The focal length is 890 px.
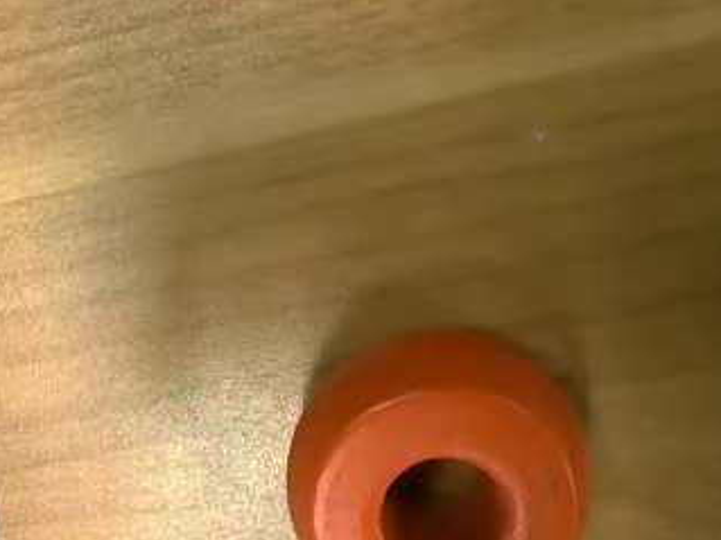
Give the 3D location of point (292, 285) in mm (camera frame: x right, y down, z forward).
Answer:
(-10, 2, 135)

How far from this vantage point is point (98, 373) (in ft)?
0.458

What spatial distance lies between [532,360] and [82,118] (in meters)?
0.076

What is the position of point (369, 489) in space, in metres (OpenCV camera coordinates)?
(0.001, 0.029, 0.122)

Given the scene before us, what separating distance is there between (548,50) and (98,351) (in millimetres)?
81

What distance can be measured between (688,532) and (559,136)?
0.068 meters

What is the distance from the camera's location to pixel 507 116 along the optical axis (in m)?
0.127

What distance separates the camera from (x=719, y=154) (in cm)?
12.9

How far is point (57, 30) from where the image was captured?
0.125m

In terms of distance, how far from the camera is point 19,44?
4.94 inches

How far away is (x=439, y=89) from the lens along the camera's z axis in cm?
12.6

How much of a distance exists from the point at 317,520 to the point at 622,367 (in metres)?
0.052

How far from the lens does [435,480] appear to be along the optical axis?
0.138 meters

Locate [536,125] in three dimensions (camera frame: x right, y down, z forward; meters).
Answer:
(0.026, -0.021, 0.128)

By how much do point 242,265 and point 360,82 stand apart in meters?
0.033

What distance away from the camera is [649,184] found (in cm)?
13.0

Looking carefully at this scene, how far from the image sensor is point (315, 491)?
4.85 inches

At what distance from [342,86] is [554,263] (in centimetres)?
4.1
